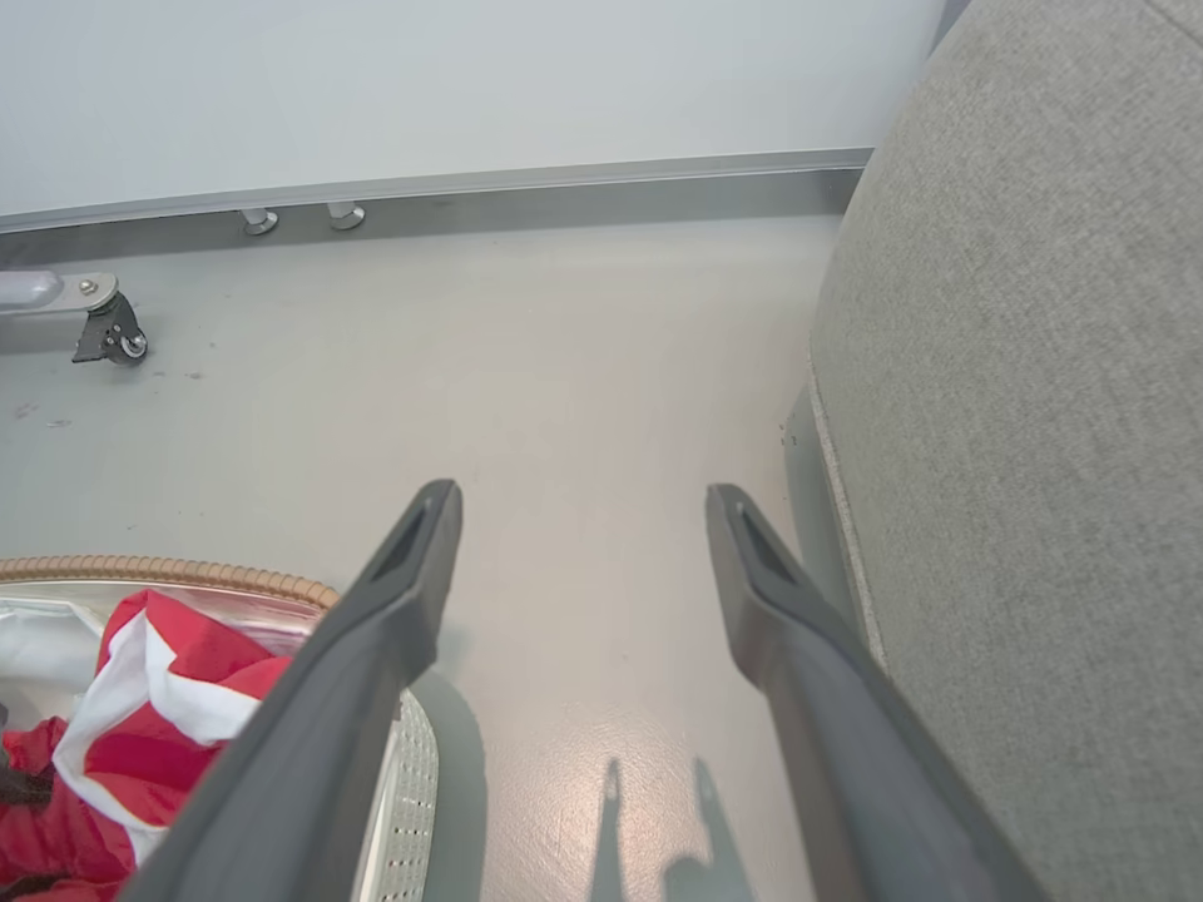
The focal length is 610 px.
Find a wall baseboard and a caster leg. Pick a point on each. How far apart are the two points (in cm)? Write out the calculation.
Wall baseboard: pixel (510, 182), depth ≈ 57.4 cm
Caster leg: pixel (109, 332), depth ≈ 55.1 cm
Offset in the image plane ≈ 39.2 cm
Depth offset = 57.4 - 55.1 = 2.3 cm
Straight-line distance = √(offset in the image plane² + depth offset²) = √(39.2² + 2.3²) = 39.3 cm
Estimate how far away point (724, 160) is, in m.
0.547
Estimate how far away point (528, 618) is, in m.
0.414
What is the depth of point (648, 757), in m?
0.361
